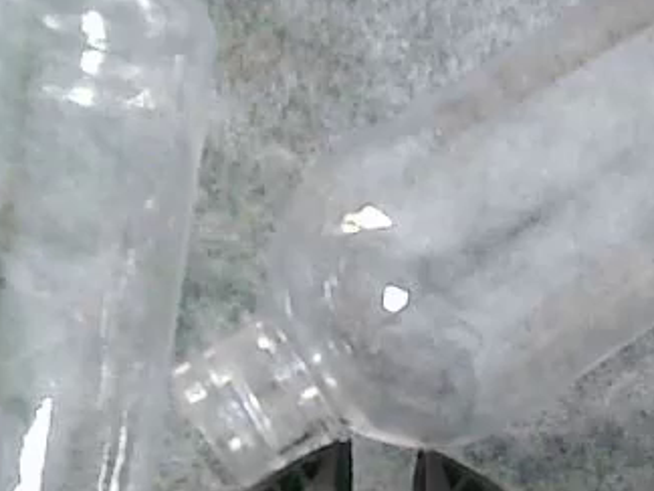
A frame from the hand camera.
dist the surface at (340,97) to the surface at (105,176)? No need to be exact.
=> Around 4 centimetres
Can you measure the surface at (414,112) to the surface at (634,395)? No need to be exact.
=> Around 6 centimetres
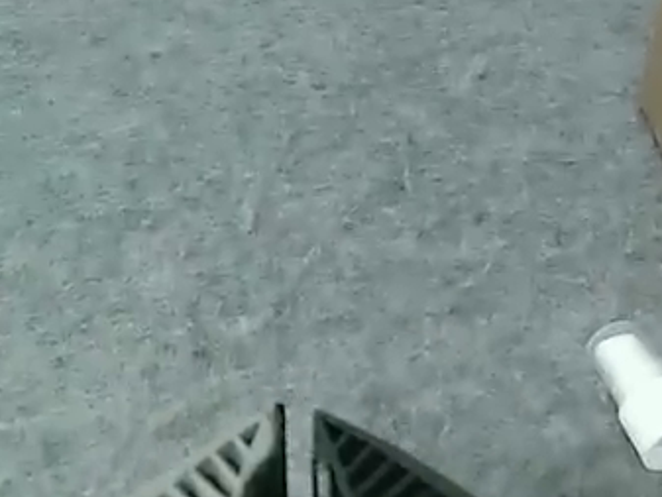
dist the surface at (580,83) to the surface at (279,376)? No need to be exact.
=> Around 19 centimetres
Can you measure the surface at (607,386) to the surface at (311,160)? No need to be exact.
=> Around 15 centimetres
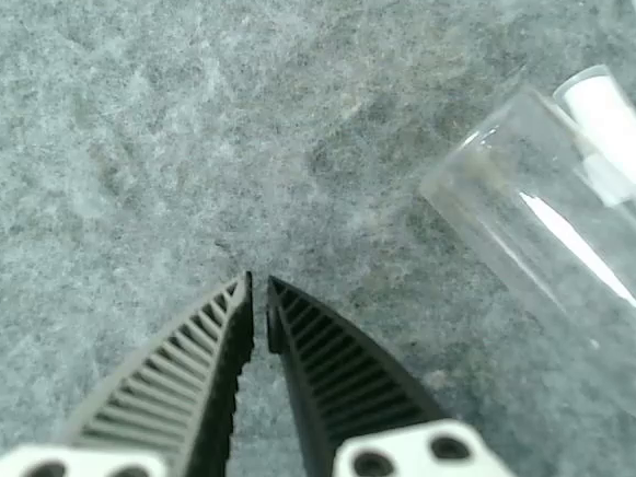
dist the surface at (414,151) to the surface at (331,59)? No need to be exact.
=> Around 4 centimetres
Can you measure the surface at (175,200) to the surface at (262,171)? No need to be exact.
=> Around 3 centimetres
